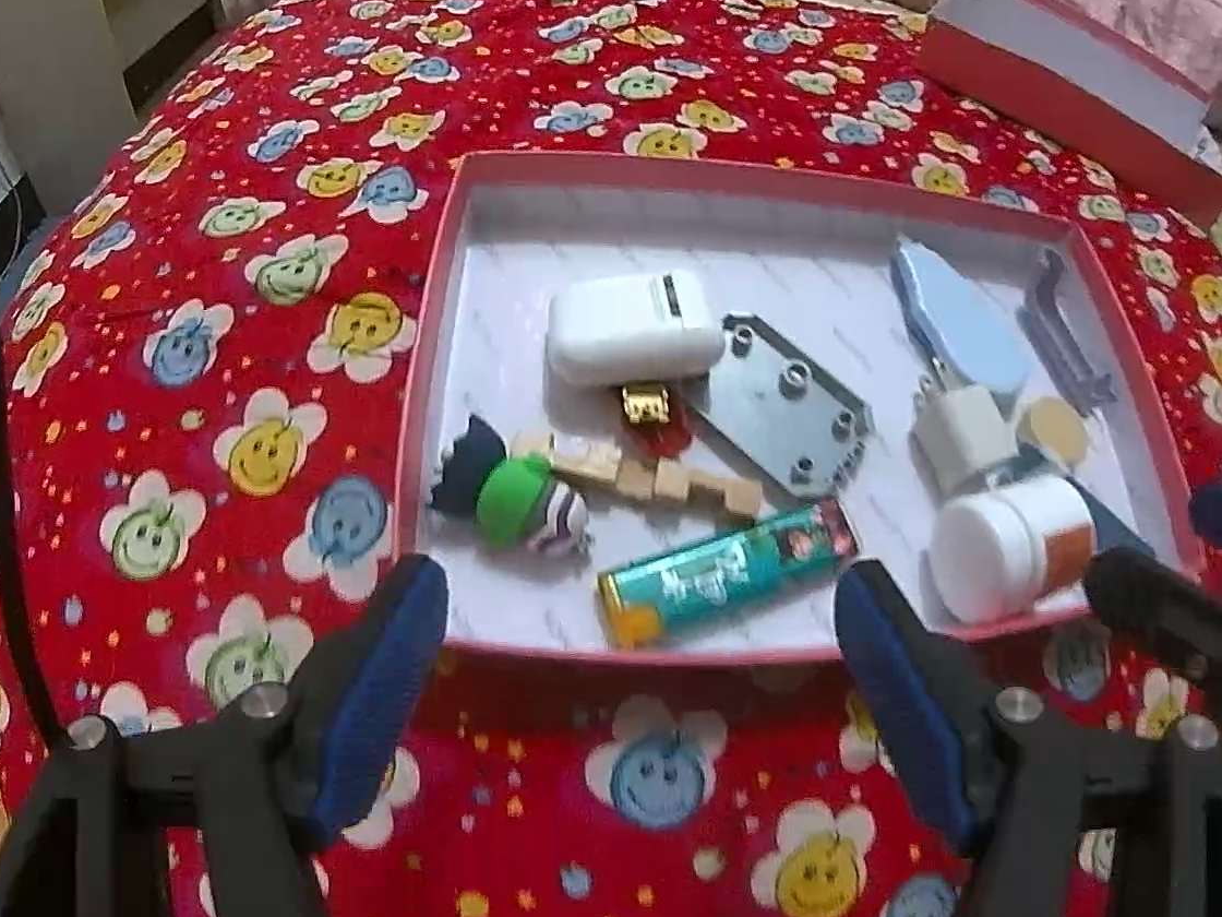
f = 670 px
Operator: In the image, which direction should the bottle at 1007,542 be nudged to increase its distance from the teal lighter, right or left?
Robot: right
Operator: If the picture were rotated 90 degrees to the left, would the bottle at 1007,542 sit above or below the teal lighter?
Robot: above
